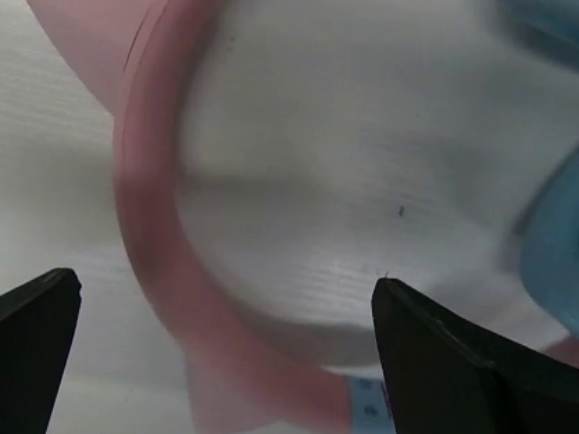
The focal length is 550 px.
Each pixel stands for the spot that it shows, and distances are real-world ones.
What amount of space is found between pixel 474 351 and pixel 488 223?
119 mm

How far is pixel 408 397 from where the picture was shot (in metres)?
0.115

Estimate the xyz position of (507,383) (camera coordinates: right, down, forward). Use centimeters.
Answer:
(2.9, 2.2, 7.5)

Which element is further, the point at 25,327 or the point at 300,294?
the point at 300,294

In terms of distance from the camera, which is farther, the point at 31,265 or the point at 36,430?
the point at 31,265

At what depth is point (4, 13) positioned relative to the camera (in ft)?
0.500

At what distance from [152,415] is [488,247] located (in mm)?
140

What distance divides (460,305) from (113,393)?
0.134 meters

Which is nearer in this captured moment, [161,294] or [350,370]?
[161,294]

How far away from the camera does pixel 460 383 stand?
0.293 feet

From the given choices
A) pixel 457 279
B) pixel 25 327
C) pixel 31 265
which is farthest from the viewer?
pixel 457 279

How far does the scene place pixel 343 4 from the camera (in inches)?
6.62

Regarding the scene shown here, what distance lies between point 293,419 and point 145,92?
0.378 ft

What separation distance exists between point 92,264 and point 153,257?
0.030 m

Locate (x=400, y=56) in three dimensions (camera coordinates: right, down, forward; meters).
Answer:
(0.035, -0.051, 0.176)

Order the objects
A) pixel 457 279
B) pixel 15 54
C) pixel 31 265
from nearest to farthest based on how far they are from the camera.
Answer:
1. pixel 15 54
2. pixel 31 265
3. pixel 457 279

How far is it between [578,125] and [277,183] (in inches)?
4.13

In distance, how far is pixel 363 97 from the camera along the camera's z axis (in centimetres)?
17.8

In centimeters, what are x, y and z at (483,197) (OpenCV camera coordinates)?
(6.8, -0.7, 19.7)

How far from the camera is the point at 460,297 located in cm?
20.9

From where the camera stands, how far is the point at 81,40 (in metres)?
0.158

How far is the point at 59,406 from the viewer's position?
0.197 meters

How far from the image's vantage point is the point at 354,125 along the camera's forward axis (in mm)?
181
